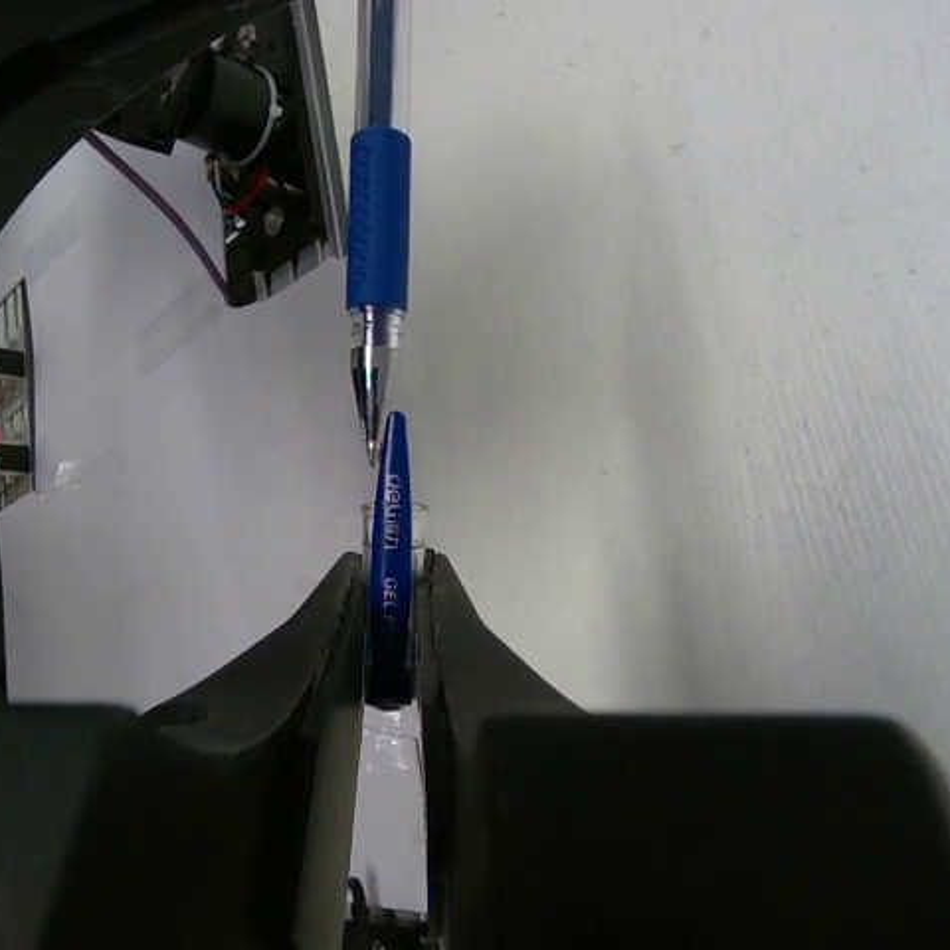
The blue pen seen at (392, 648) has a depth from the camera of 122 mm.
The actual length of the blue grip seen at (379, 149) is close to 29 mm.
